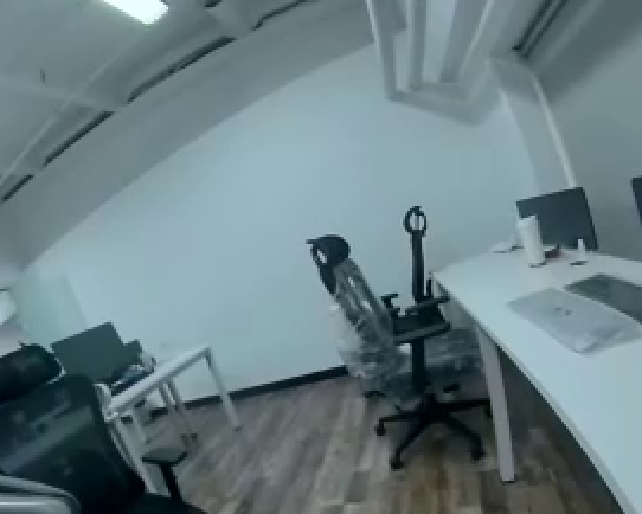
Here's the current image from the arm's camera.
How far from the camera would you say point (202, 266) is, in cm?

The depth is 325.3 centimeters.

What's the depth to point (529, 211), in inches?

Point (529, 211) sits about 74.5 inches away.

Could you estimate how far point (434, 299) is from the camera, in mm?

Roughly 2015 millimeters.

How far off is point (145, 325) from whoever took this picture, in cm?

Roughly 338.0 centimeters.

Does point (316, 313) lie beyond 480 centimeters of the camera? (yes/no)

No.

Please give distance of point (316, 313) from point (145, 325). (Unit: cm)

179.2 centimeters

